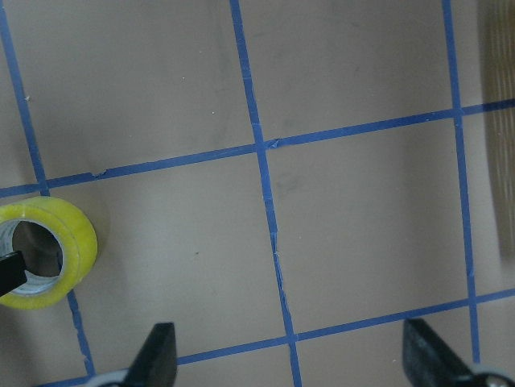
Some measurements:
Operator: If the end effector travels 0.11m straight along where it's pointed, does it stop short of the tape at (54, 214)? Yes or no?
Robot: Yes.
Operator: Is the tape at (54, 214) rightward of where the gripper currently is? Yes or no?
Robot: No.
